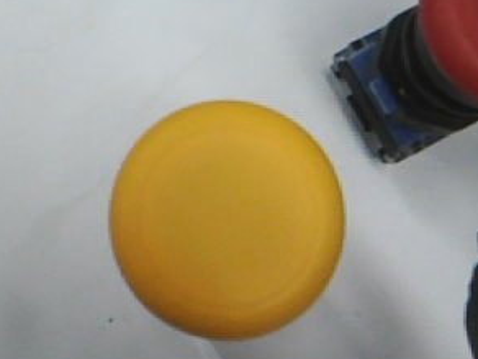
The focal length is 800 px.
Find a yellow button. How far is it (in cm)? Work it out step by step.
Position in the image: (228, 200)
Edges: (226, 102), (226, 338)
Apparent size = 338 - 102 = 236 px
Physical size ≈ 3.7 cm
Depth = focal length * physical size / apparent size = 800 * 3.7 / 236 = 12.5 cm
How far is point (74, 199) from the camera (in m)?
0.201
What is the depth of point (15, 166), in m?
0.202
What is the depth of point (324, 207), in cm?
12.8
